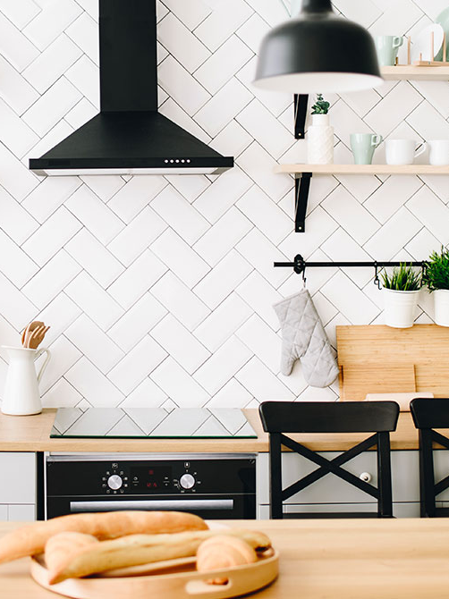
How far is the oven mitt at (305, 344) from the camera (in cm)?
316.8
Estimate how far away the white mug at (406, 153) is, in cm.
302.0
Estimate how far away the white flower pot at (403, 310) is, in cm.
312.5
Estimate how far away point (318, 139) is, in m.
3.03
